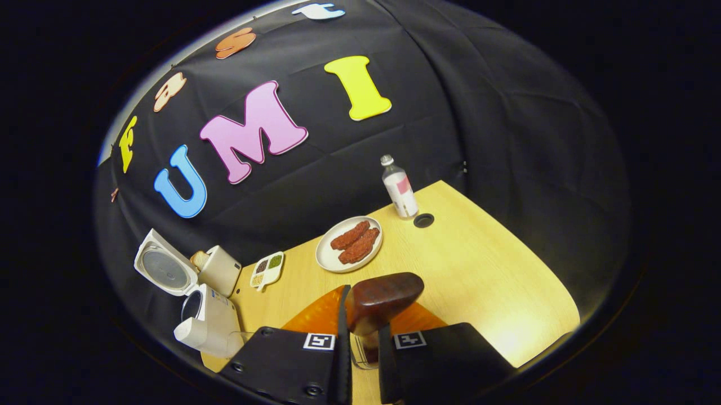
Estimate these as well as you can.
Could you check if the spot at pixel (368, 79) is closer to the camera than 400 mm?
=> No
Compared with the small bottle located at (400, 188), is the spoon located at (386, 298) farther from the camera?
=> No
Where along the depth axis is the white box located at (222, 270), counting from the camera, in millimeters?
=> 529 mm
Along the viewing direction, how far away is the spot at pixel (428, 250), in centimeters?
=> 36.5 cm
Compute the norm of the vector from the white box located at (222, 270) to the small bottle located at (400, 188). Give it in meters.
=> 0.750 m
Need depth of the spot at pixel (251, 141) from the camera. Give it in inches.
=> 20.3 in
